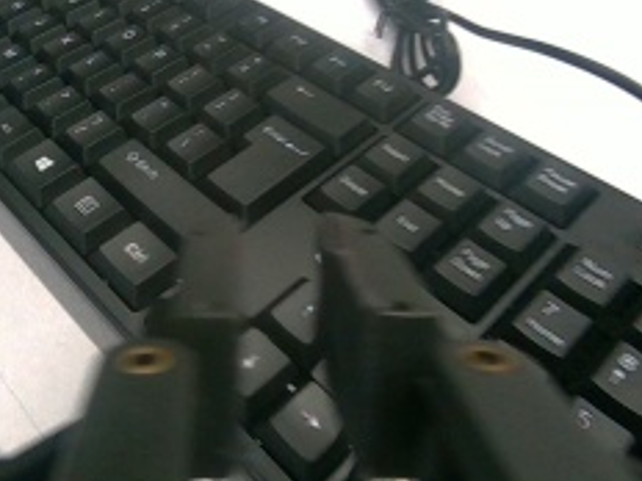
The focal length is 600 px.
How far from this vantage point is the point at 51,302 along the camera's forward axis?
0.536ft

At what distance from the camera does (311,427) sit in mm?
128

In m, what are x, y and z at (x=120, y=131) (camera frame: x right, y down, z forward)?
(-0.063, -0.035, 0.182)

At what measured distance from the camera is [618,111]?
0.238 metres

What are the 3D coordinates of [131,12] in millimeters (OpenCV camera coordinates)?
(-74, -89, 224)

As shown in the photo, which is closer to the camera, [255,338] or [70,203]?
[255,338]

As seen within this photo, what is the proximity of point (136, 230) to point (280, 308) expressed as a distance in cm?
4.6

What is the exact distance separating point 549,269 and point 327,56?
100 mm

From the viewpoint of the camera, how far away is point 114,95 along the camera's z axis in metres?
0.191

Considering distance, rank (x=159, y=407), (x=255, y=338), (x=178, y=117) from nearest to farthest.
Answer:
(x=159, y=407)
(x=255, y=338)
(x=178, y=117)

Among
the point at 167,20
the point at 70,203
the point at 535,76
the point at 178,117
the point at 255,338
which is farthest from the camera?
the point at 535,76

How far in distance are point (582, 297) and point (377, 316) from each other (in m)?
0.093

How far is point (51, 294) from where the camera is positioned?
0.165m

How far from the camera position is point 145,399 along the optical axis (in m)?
0.062

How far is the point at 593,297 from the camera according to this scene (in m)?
0.153

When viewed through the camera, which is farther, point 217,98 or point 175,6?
point 175,6

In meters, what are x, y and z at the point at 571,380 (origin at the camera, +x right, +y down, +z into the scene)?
(0.054, 0.031, 0.143)

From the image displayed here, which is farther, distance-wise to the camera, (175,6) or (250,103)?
(175,6)

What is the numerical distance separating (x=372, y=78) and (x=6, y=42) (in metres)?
0.136

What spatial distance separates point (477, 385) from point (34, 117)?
6.85 inches

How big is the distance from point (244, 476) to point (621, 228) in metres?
0.117

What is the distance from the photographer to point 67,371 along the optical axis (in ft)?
0.494

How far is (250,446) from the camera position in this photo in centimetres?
12.9
